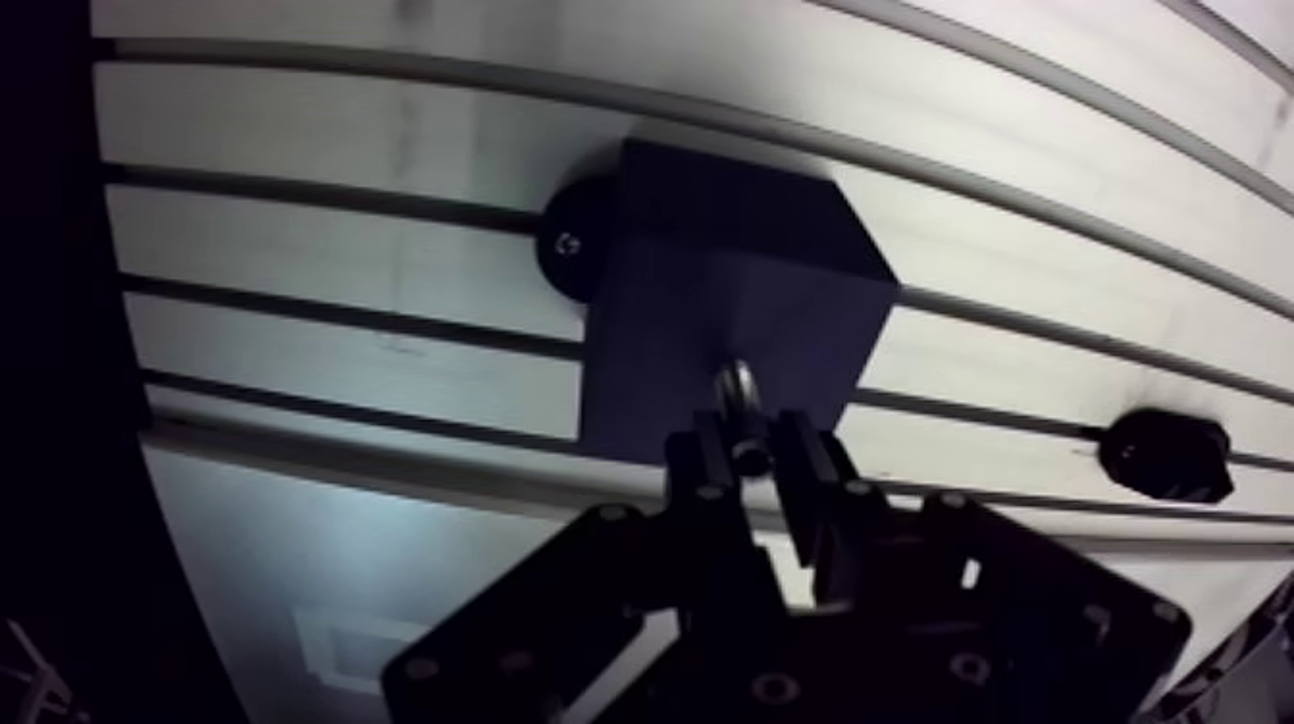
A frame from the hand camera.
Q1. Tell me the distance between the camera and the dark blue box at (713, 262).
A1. That's 7.1 inches.

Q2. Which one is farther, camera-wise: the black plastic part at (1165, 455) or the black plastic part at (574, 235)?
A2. The more distant is the black plastic part at (1165, 455).

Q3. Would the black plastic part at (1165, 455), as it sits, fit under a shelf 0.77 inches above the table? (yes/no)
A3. no

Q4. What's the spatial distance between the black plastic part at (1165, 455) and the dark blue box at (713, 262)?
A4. Straight line: 11.5 inches.

